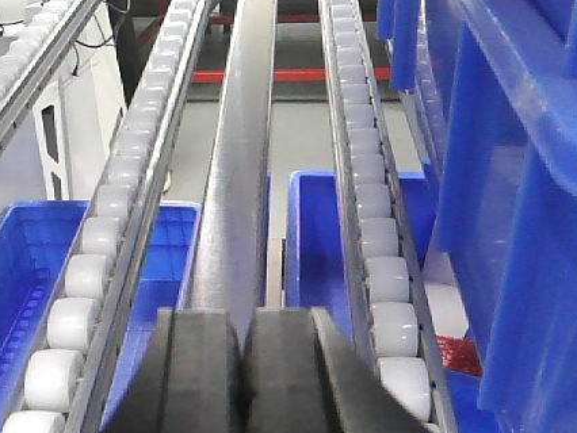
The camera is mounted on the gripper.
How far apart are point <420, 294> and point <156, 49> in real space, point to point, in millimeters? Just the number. 396
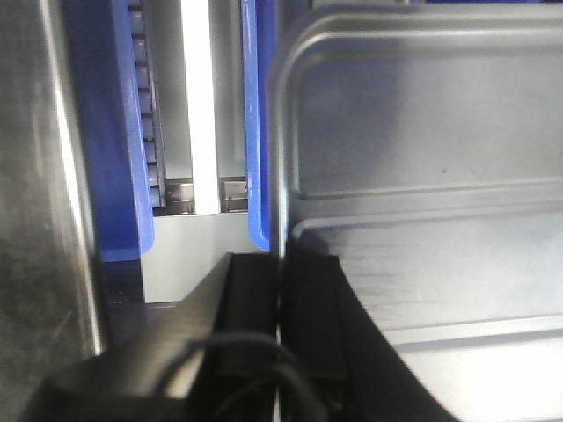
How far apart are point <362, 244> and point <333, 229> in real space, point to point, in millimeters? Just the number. 11
